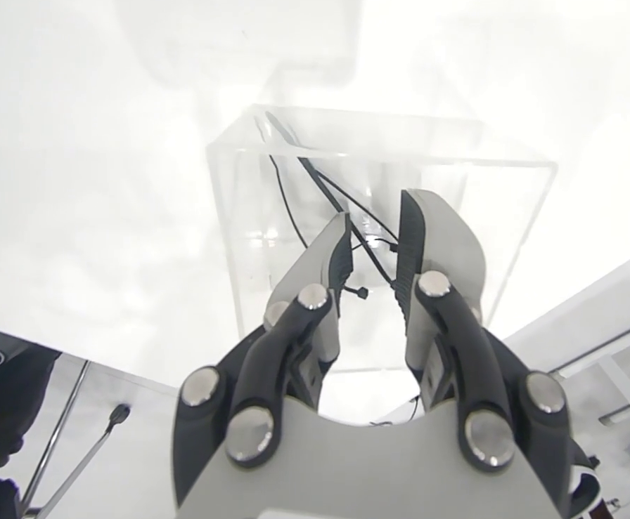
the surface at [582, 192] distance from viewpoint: 12.2 cm
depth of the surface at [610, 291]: 104.8 cm
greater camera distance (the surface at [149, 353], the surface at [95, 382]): the surface at [95, 382]
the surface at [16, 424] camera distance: 78.0 cm
